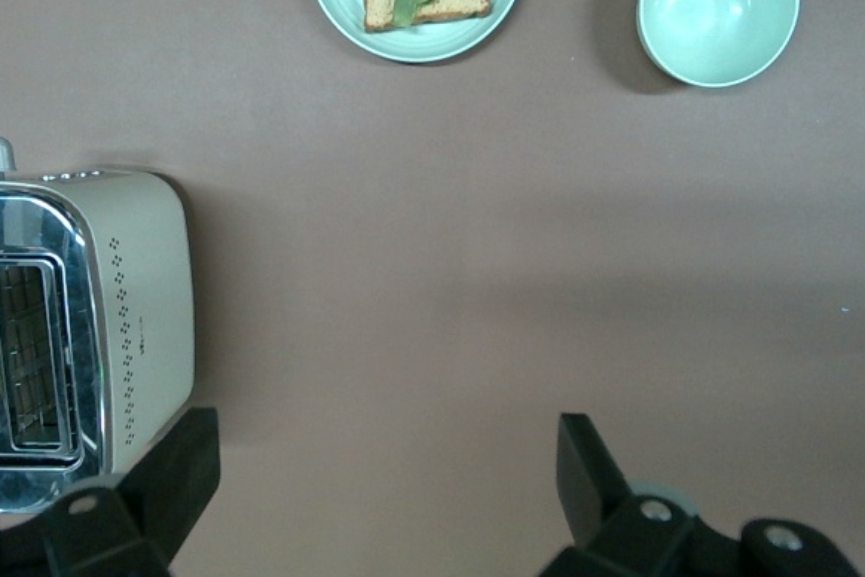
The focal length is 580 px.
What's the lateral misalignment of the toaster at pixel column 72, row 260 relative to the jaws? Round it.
Left by 9 in.
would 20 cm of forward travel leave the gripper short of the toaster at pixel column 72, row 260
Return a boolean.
True
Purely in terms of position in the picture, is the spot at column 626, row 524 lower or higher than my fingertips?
Lower.
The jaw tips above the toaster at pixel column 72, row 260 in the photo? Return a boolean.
False.
